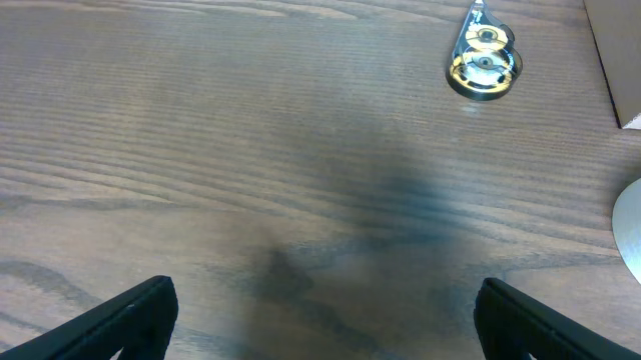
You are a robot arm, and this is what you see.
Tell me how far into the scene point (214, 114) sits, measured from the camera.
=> 23.5 centimeters
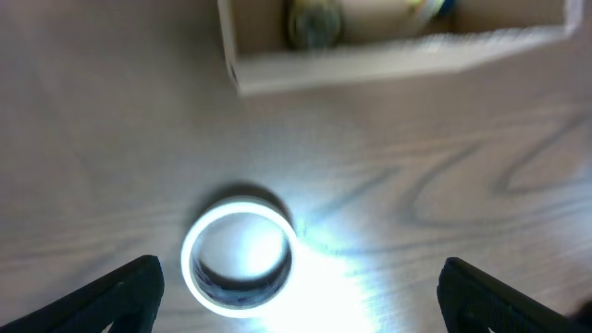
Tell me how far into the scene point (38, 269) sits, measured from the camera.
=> 23.2 centimeters
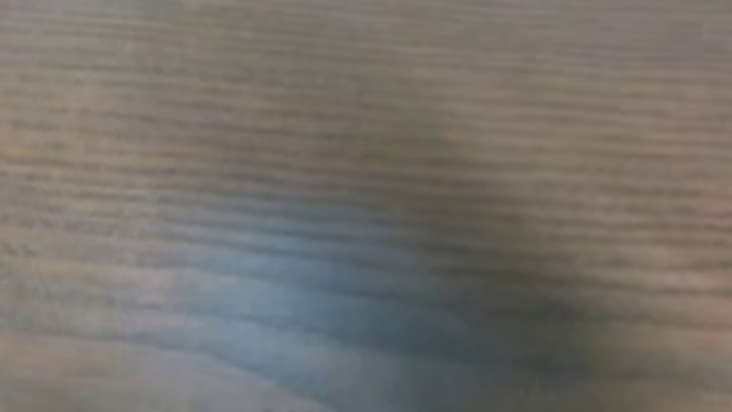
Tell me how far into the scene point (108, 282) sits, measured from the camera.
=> 19.3 centimeters
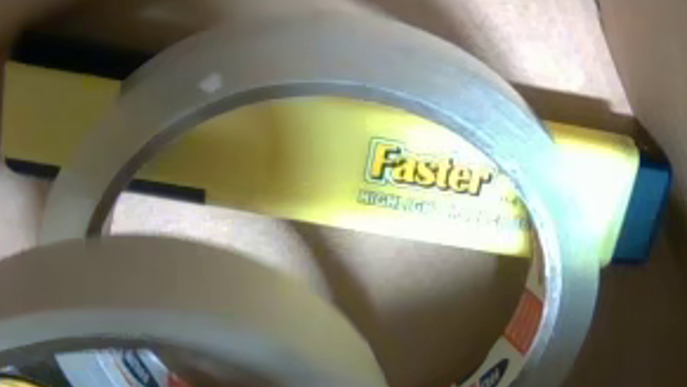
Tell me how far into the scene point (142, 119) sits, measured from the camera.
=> 11.6 centimeters
